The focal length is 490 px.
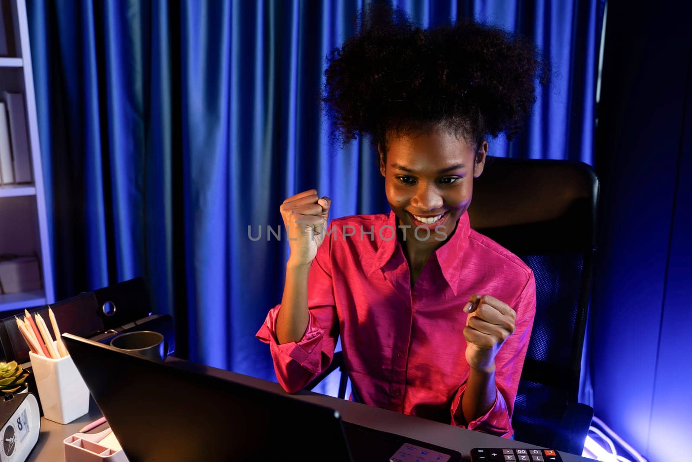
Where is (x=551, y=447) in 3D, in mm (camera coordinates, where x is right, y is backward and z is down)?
(389, -926, 409)

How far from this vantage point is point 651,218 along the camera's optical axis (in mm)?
1731

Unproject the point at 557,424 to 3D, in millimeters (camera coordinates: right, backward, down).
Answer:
(433, -1002, 395)

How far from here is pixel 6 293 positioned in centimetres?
143

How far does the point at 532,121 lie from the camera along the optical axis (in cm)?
191

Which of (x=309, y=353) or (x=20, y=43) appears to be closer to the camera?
(x=309, y=353)

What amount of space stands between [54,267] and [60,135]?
0.43 meters

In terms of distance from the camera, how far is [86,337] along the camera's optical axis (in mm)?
941

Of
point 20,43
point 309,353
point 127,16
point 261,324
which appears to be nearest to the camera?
point 309,353

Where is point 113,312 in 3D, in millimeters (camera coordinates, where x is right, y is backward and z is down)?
(-477, -1007, 168)

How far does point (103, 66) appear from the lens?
1.59 meters

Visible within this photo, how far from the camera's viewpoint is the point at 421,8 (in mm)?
1779

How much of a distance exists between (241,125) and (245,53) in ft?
0.81

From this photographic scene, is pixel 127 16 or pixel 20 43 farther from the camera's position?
pixel 127 16

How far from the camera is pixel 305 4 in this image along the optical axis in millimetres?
1752

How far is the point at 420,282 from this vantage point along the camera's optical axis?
1053 millimetres

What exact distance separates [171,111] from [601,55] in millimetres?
1683

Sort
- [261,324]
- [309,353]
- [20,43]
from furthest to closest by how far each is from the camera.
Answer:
[261,324] > [20,43] > [309,353]

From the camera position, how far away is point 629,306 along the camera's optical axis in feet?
6.09

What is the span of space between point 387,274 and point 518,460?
48 centimetres

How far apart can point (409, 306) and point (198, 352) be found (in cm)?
105

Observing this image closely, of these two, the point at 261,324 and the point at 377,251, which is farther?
the point at 261,324

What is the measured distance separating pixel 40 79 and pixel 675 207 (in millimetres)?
2059
